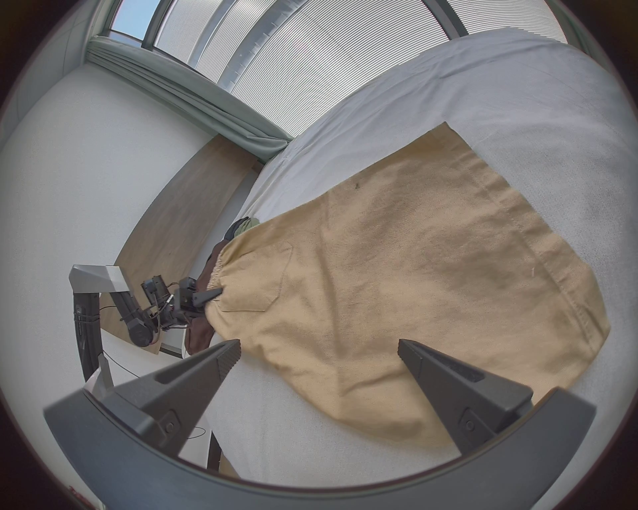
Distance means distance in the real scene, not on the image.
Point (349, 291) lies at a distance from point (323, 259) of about 0.06 m.
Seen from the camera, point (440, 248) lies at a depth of 0.12 m.
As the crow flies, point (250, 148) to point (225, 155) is 0.19 m.
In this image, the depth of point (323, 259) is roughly 0.20 m.
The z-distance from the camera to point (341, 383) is 0.12 m.
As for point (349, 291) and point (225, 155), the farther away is point (225, 155).
